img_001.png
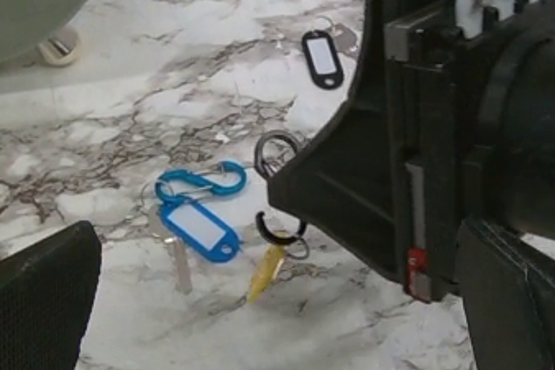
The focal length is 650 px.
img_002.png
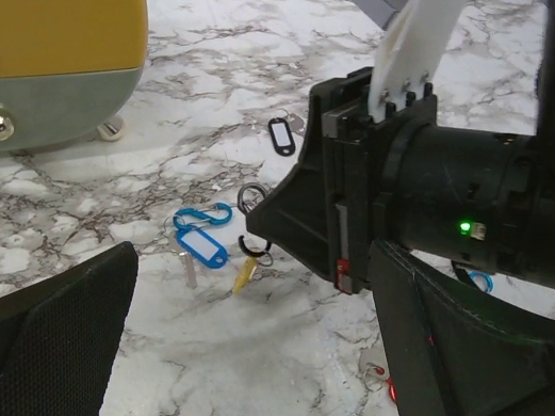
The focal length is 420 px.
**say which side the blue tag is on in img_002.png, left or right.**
left

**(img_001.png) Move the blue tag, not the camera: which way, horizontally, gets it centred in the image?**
right

